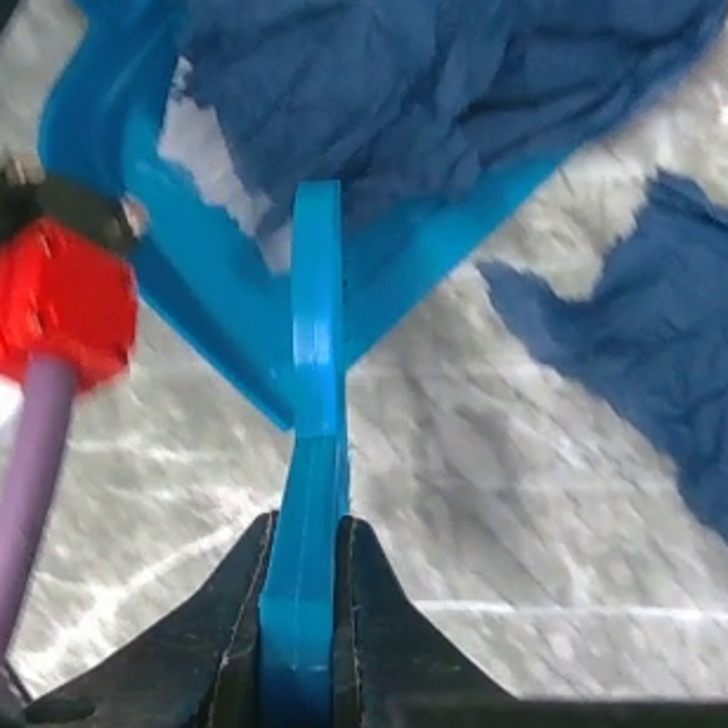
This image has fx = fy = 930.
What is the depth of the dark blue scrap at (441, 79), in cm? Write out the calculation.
True size ≈ 11.5 cm
Edge pixels: (180, 44), (641, 107)
Apparent size = sqrt((641 - 180)^2 + (107 - 44)^2) = 465 px
Distance = focal length * true size / apparent size = 930 * 11.5 / 465 = 23.0 cm
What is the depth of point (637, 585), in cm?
27.1
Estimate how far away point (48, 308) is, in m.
0.13
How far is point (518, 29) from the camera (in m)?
0.22
